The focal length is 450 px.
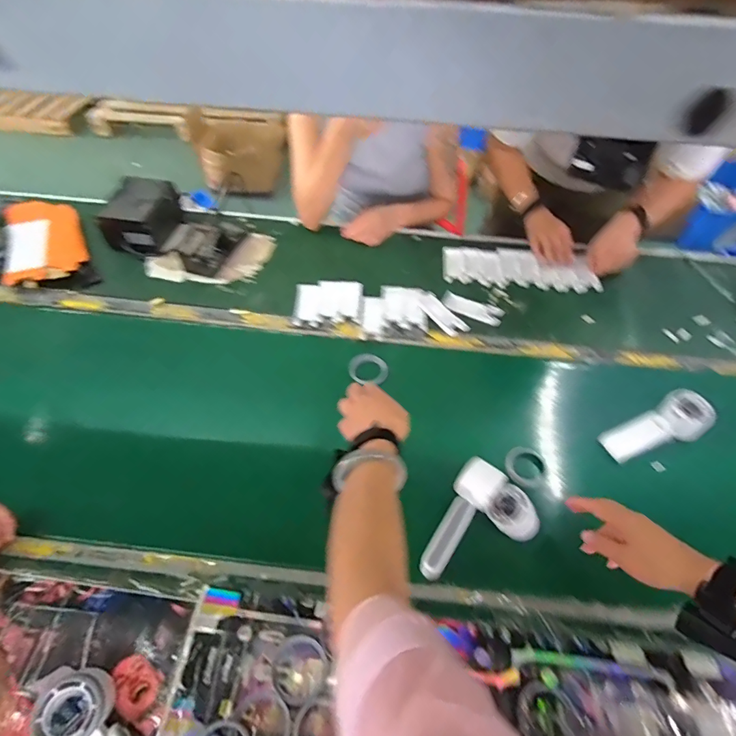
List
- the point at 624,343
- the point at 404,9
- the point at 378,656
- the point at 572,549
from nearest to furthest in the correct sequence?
the point at 404,9
the point at 378,656
the point at 572,549
the point at 624,343

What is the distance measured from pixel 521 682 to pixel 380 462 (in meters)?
0.286

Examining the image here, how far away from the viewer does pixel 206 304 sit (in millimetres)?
830

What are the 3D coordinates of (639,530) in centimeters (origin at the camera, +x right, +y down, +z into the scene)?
(29.0, 17.3, 47.6)

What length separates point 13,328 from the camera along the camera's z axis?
36.19 inches

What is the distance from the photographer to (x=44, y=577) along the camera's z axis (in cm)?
52.3

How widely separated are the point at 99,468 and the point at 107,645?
0.719 ft

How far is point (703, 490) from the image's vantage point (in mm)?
661

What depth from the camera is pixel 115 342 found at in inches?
36.39

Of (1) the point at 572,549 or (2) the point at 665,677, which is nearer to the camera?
(2) the point at 665,677

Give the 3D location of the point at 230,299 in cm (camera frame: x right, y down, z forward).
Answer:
(-25.8, -12.8, 84.0)

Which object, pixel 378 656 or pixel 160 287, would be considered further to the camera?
pixel 160 287

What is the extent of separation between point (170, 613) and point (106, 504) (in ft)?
0.546

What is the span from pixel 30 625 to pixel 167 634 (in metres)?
0.152

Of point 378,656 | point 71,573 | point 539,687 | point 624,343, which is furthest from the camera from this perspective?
point 624,343

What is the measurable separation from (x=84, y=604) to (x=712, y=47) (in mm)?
671

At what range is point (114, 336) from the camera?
930mm

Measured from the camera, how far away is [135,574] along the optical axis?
53.4cm

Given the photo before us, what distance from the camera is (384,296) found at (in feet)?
2.815

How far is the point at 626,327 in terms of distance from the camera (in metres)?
0.835

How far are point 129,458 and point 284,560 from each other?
25.2 centimetres

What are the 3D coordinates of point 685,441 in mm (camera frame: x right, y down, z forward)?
(485, 112, 683)

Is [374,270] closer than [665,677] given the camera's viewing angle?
No
